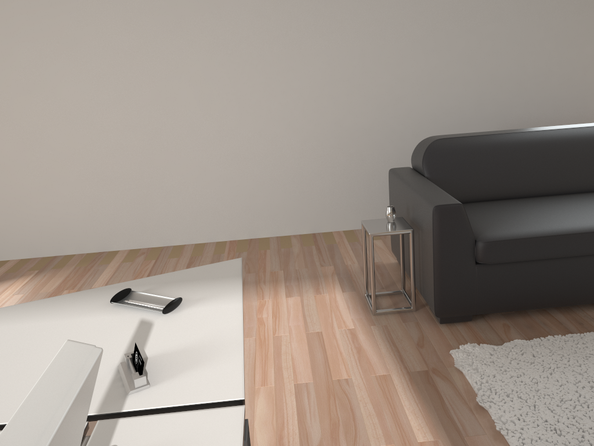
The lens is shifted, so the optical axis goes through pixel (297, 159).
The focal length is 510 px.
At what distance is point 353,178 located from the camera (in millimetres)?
4097

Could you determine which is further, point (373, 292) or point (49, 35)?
point (49, 35)

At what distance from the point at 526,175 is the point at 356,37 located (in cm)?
160

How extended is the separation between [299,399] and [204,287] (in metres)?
0.83

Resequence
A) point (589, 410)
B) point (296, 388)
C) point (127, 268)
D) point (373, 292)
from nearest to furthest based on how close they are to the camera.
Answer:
point (589, 410) → point (296, 388) → point (373, 292) → point (127, 268)

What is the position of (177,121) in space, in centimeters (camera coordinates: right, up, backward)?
(-92, 29, -392)

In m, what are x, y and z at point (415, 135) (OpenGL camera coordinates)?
(0.94, 0.20, -4.06)

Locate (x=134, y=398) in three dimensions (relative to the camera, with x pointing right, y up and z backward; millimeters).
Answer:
(-352, -517, -1105)

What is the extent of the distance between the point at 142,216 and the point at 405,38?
248cm

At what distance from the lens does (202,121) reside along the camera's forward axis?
3.93 m

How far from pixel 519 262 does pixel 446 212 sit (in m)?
0.47

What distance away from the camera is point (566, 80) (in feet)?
13.3

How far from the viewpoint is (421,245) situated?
2.72 meters

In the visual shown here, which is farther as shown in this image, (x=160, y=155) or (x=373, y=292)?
(x=160, y=155)

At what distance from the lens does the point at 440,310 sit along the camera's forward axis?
2.58 metres

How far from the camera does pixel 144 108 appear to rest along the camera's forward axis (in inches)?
153

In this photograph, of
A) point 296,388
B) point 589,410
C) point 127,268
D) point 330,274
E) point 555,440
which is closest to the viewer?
point 555,440

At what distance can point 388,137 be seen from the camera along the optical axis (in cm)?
405

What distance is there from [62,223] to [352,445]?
9.89 feet

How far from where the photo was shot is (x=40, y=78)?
12.5 feet

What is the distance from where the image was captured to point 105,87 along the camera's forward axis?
3844mm

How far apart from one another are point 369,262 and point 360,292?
463 mm

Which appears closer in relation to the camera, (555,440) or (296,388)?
(555,440)
